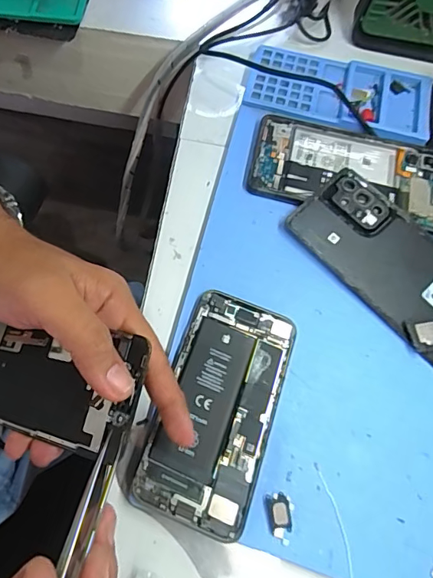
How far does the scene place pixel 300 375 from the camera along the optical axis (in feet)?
1.053

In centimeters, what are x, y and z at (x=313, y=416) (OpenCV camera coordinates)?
(5.6, 7.7, 31.4)

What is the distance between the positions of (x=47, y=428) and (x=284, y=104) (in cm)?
30.8

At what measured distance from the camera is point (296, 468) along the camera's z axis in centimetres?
30.2

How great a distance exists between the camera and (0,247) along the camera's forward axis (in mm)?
223

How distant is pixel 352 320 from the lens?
1.108 feet

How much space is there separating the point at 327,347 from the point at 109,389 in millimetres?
167

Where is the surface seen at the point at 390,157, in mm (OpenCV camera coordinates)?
(131, -105, 378)

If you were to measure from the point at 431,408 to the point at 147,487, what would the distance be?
185 millimetres

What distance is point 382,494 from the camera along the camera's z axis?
30.7 centimetres

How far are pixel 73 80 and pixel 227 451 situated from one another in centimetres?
40.1

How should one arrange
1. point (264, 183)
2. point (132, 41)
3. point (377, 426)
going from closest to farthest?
point (377, 426)
point (264, 183)
point (132, 41)

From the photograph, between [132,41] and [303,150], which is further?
[132,41]

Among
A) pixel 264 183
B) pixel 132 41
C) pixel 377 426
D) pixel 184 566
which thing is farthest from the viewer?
pixel 132 41

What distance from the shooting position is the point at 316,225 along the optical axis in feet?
1.138

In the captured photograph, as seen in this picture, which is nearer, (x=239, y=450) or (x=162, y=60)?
(x=239, y=450)

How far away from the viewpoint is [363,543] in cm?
29.6

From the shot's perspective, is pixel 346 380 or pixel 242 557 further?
pixel 346 380

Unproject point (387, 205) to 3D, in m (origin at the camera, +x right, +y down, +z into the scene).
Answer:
(0.121, -0.064, 0.360)

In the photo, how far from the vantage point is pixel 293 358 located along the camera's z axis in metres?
0.321

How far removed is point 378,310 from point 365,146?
0.130 meters

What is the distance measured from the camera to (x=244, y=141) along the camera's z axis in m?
0.371

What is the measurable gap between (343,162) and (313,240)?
7.0 cm
